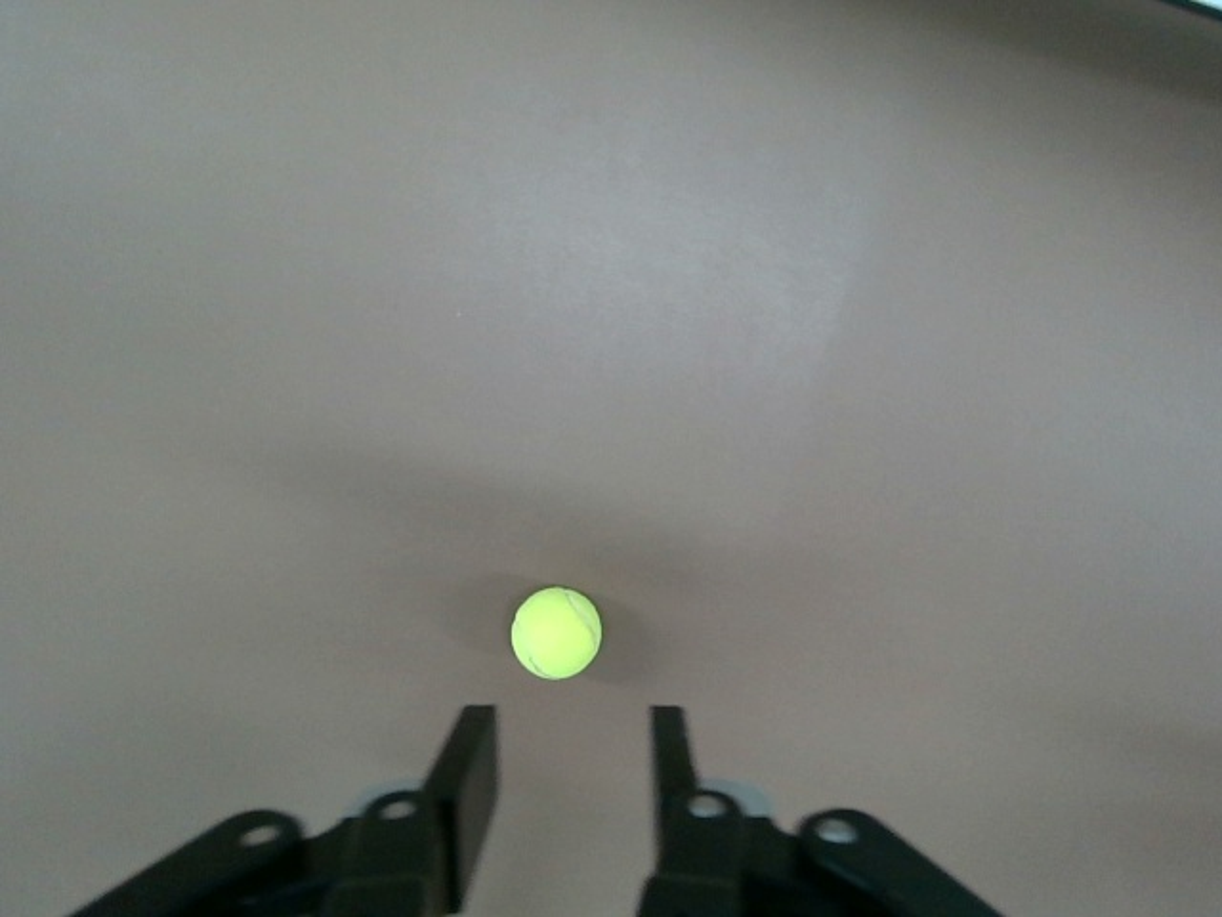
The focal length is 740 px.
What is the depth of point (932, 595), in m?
0.562
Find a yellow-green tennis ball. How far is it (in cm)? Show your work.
Position in the image: (558, 629)
Edge pixels: (556, 587), (556, 679)
Size in pixels = 679 - 587 = 92 px
True size ≈ 6.4 cm
Distance = focal length · true size / size in pixels = 740 · 6.4 / 92 = 51.5 cm
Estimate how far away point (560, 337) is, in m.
0.520
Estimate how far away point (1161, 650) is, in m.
0.575
